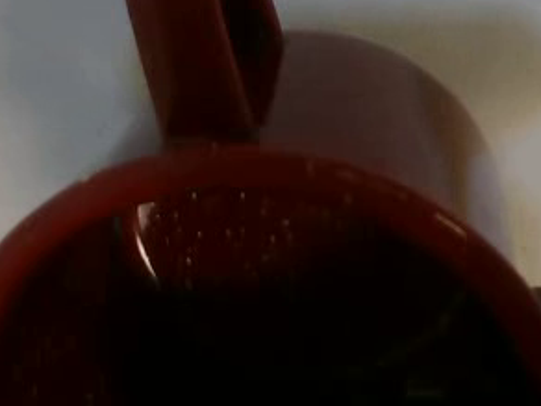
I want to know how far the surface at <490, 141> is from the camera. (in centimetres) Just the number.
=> 25.6
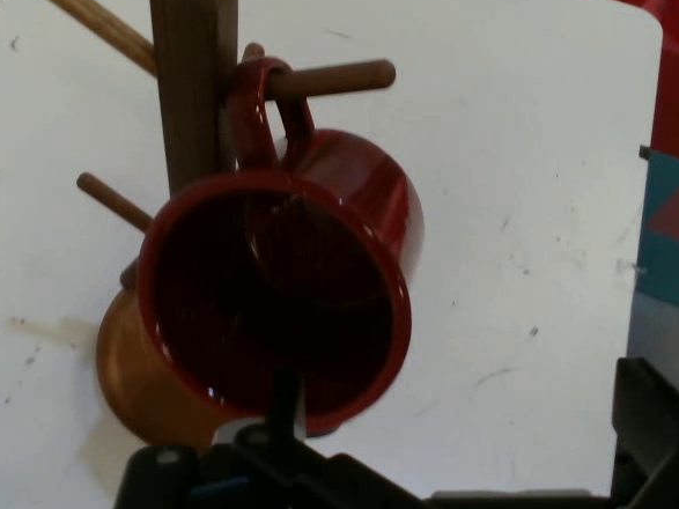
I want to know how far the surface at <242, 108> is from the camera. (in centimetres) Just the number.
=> 24.0
